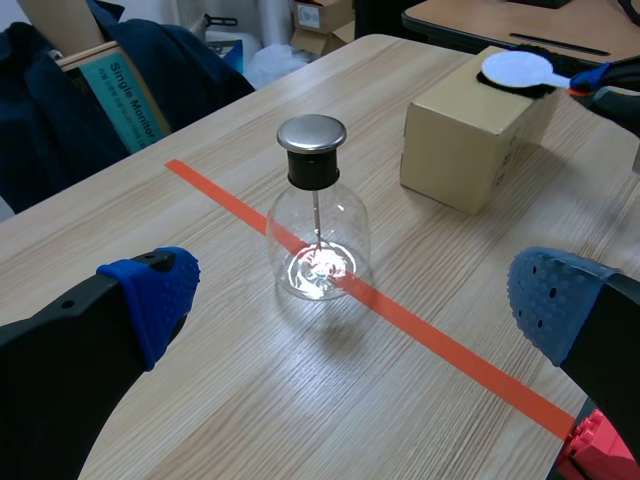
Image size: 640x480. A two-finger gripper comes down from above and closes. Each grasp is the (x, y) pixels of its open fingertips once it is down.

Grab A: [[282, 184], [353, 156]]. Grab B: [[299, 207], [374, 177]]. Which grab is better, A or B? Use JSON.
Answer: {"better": "A", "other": "slips"}

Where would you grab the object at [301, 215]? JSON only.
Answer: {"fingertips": [[261, 163], [367, 181]]}

